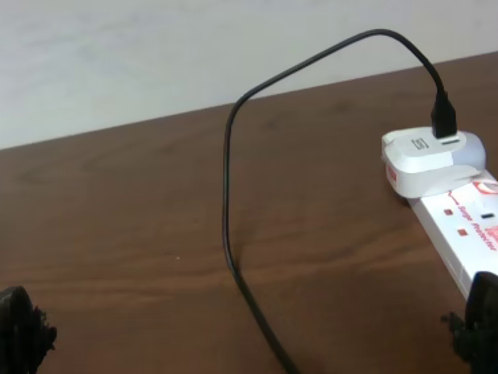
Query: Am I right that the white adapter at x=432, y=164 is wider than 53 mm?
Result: Yes.
